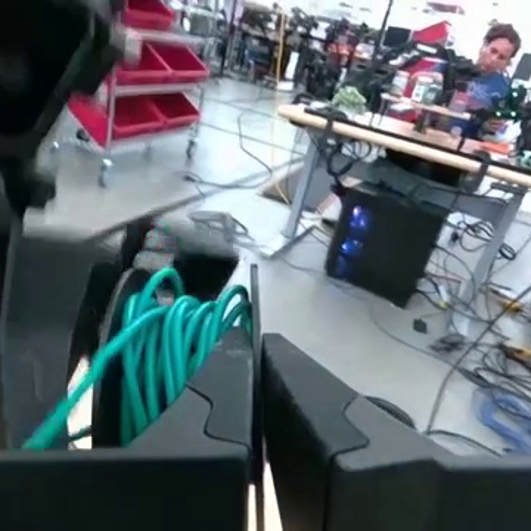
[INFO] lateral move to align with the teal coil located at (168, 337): 2.0cm to the left
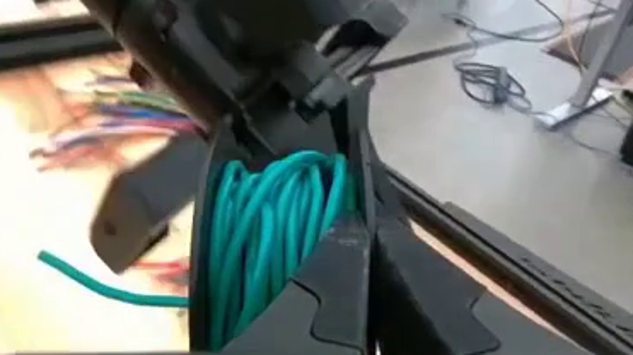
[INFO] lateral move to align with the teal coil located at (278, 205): 1.8cm to the left
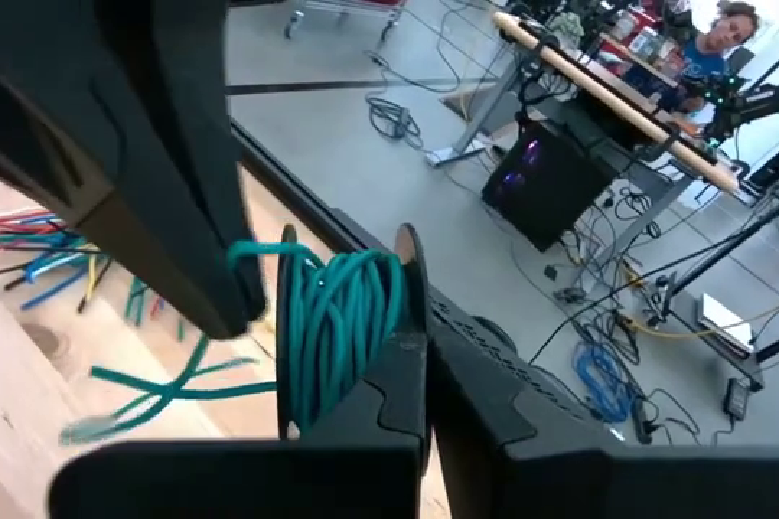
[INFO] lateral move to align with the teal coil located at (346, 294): 1.9cm to the left
